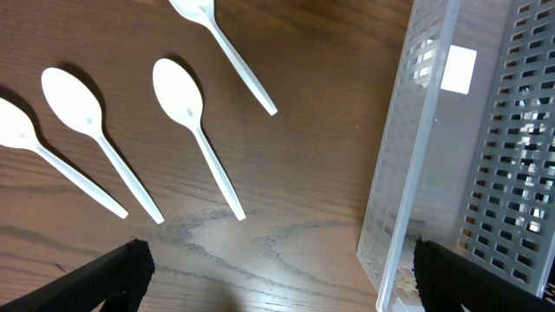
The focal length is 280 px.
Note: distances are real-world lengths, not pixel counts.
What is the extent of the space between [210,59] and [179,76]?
0.111 ft

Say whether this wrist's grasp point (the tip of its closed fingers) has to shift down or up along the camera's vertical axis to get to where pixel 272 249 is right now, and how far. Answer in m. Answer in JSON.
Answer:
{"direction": "down", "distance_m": 0.062}

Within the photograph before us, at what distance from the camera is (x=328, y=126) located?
0.283m

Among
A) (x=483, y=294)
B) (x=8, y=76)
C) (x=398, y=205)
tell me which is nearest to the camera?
(x=483, y=294)

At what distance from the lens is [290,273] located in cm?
29.6

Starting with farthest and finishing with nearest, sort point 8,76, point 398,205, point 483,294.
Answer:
point 8,76
point 398,205
point 483,294

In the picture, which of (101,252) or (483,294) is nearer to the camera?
(483,294)

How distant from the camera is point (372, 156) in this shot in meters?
0.291

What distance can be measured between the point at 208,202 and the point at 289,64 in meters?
0.157

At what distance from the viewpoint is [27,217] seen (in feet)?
0.875

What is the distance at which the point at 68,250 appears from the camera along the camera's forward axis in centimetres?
27.3

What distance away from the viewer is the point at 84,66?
25.8 cm

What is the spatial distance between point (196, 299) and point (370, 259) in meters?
0.181

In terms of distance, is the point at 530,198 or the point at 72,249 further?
the point at 72,249

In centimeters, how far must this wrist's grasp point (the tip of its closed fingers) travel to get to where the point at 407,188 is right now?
14.7

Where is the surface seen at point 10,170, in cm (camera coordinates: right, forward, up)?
(-25.1, 26.1, -1.3)

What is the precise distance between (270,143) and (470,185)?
0.216 metres

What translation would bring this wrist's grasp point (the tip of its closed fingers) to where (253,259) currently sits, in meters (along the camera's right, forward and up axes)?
(-0.026, 0.195, -0.073)

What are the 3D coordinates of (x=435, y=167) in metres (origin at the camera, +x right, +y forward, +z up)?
(0.165, 0.296, -0.012)

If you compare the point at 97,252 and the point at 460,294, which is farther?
the point at 97,252

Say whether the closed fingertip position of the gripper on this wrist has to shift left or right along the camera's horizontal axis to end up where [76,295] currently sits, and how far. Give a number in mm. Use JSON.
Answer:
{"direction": "left", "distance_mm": 45}

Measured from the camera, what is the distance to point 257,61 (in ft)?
0.889

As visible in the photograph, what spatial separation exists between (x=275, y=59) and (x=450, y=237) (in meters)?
0.266

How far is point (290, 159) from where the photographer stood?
283 millimetres

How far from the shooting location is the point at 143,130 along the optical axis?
268mm

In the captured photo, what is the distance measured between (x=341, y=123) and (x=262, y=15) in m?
0.129

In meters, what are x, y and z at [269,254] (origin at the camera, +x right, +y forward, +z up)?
(-0.010, 0.291, -0.102)
